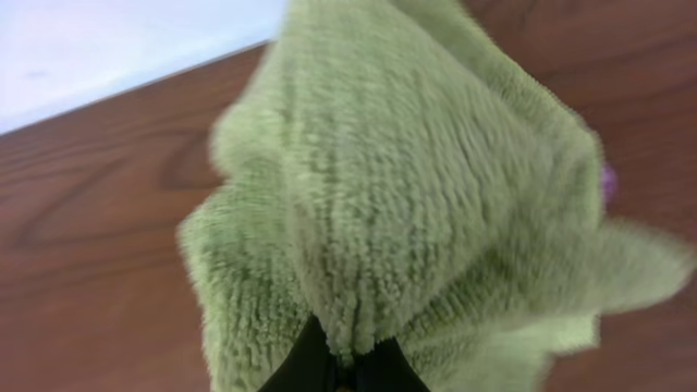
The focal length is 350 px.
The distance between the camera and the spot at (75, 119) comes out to 11.9 inches.
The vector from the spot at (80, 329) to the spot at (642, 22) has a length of 16.9 inches.
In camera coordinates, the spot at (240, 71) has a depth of 11.0 inches.
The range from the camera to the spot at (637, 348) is 7.1 inches.
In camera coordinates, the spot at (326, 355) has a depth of 2.5 inches.
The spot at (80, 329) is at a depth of 9.8 inches.
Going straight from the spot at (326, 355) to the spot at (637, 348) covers 7.8 inches.
